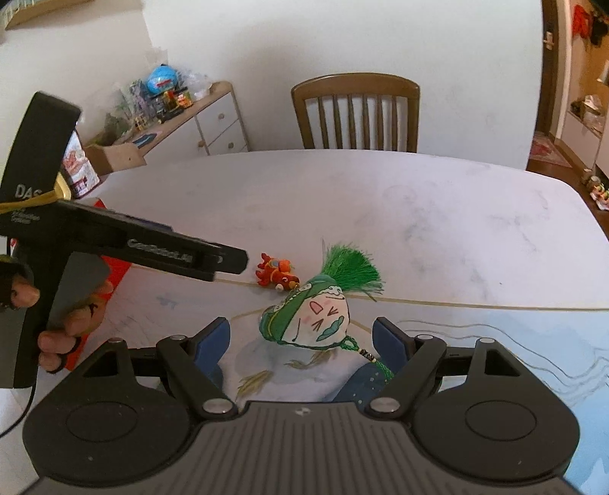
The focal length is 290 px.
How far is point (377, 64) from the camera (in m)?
0.85
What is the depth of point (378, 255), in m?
0.30
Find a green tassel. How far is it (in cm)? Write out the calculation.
Position in the image: (347, 265)
Edge pixels: (322, 266), (377, 271)
Span in the image = √((377 - 322)² + (271 - 266)²) = 55 px
Real span ≈ 5.7 cm
Distance = focal length · real span / span in the image = 290 · 5.7 / 55 = 30.1 cm
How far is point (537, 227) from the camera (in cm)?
27.6
